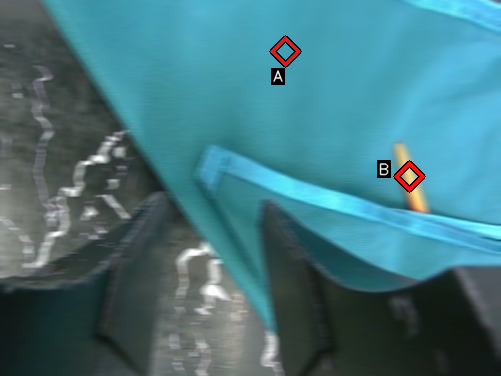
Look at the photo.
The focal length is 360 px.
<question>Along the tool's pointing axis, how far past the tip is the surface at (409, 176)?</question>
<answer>3.8 cm</answer>
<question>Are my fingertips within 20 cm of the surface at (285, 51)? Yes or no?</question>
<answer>Yes</answer>
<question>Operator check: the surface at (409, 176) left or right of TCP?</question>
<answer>Right</answer>
